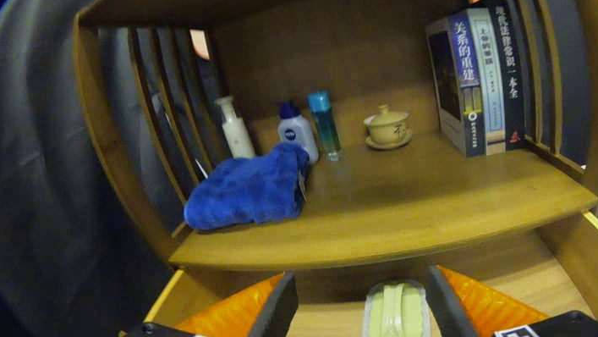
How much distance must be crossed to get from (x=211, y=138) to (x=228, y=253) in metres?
0.274

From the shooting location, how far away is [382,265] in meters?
0.374

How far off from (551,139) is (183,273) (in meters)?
0.543

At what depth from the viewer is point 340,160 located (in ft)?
1.699

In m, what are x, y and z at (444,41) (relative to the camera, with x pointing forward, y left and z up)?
(0.336, -0.210, 0.226)

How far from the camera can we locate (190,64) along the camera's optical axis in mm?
457

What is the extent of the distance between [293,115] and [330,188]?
18.1cm

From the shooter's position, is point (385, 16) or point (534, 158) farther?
point (385, 16)

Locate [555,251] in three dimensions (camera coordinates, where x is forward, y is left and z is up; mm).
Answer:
(237, -336, -135)

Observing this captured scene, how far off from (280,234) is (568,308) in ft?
1.245

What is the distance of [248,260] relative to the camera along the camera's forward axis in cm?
30.0

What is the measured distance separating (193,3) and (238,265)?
442 mm

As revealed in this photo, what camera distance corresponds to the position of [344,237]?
28.8cm

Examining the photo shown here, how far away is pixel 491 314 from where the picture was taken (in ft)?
0.235

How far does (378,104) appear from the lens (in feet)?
1.753

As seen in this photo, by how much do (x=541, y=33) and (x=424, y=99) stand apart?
1.028 feet

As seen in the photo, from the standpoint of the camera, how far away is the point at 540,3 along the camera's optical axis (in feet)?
0.562

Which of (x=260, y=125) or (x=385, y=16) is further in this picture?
(x=260, y=125)

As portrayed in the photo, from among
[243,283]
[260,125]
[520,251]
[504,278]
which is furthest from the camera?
[260,125]

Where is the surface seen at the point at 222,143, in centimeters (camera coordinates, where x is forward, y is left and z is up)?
(54.1, 15.4, 5.6)

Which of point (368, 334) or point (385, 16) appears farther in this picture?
point (385, 16)

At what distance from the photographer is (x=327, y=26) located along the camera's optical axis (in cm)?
48.0

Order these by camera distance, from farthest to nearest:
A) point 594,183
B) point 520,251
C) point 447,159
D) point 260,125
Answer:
1. point 260,125
2. point 447,159
3. point 520,251
4. point 594,183
